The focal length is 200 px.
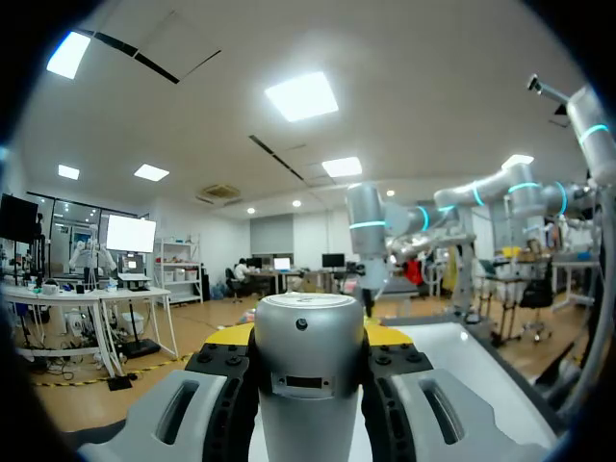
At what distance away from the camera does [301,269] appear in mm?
5593

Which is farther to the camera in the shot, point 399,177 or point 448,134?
point 399,177

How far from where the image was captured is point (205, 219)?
16.734 ft

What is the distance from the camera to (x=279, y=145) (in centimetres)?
267.7

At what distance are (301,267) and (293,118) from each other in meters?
4.191

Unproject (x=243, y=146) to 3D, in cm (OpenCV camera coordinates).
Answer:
(-98.0, -130.4, 259.2)

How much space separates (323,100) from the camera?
171.4 cm

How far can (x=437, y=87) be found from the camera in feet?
4.441

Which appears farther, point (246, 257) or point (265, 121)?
point (246, 257)

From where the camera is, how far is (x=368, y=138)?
250.8cm

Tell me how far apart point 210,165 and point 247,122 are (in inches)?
50.78

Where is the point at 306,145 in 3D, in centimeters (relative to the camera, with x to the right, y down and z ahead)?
(-8.8, -132.4, 272.0)

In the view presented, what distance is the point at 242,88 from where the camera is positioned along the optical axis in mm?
1516

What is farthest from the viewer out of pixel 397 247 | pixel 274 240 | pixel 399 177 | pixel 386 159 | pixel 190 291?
pixel 274 240

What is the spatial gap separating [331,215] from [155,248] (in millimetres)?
4592

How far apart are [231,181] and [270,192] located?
3.452ft

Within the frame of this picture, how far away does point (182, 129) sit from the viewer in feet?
6.301

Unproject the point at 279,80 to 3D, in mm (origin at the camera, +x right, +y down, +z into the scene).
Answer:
(-313, -1493, 1488)

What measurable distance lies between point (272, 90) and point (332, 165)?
1.906 metres

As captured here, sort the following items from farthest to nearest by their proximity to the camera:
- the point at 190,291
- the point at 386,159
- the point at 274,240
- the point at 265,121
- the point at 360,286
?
1. the point at 274,240
2. the point at 190,291
3. the point at 386,159
4. the point at 265,121
5. the point at 360,286

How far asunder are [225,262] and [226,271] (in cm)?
28.4

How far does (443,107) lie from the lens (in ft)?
5.366
